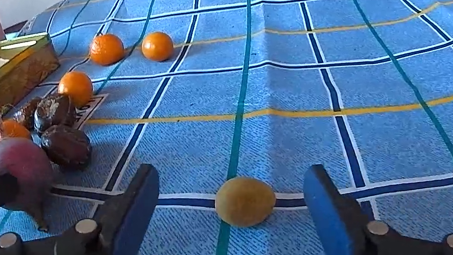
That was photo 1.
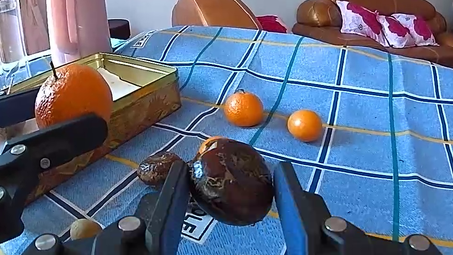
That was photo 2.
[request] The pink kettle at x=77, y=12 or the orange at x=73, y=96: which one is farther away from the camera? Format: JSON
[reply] {"answer": "pink kettle"}
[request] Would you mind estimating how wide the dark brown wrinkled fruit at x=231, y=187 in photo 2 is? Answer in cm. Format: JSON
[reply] {"answer_cm": 3.7}
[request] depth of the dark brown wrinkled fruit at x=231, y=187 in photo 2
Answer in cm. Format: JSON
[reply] {"answer_cm": 10.3}
